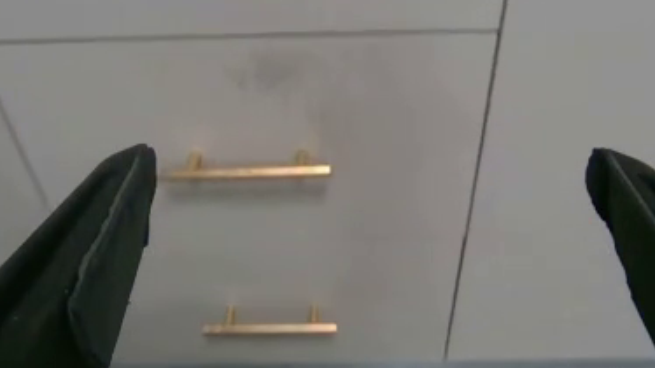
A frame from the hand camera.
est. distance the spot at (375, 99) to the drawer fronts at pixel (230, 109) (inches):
5.0
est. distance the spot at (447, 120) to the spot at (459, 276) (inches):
9.4
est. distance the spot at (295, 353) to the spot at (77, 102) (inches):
17.6
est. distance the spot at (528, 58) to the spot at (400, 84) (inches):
4.3
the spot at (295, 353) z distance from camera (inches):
30.6
